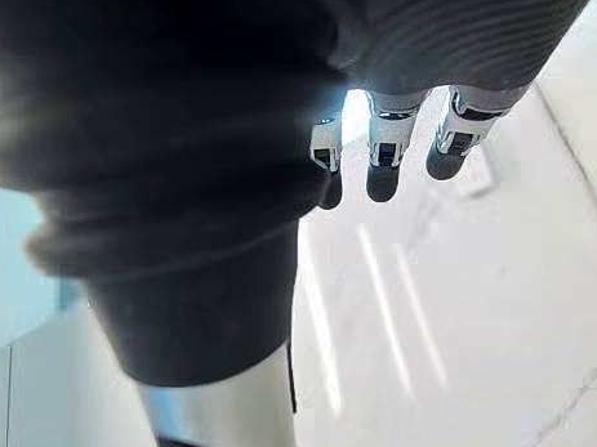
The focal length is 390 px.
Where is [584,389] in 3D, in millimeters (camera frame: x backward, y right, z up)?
(-509, 378, -220)

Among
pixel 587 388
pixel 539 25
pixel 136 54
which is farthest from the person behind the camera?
pixel 587 388

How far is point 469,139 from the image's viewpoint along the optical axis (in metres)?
0.15

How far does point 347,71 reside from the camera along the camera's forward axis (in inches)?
3.35

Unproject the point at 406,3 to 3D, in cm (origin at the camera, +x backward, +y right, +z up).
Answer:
(-6.8, 1.8, 3.6)

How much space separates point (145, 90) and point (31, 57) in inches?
0.51

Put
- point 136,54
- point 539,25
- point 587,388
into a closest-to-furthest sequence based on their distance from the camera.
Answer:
point 136,54
point 539,25
point 587,388

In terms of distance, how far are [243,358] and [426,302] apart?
65.9 centimetres

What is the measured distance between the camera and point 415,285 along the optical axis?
67.8 centimetres

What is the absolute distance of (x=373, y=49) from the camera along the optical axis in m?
0.08

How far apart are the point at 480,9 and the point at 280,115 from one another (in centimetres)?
3.9

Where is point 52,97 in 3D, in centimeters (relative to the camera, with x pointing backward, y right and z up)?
(-4.3, -2.7, 1.4)

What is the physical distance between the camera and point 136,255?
0.150ft

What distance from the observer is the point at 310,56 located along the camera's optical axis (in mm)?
66

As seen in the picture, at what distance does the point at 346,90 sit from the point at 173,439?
64 millimetres

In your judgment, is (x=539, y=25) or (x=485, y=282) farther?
(x=485, y=282)

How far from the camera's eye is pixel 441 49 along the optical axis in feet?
0.27

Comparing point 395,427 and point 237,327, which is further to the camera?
point 395,427

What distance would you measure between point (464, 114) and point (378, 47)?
0.06 m

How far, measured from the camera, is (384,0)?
0.07 m

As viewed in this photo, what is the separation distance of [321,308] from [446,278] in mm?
251

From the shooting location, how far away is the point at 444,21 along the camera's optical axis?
72 mm
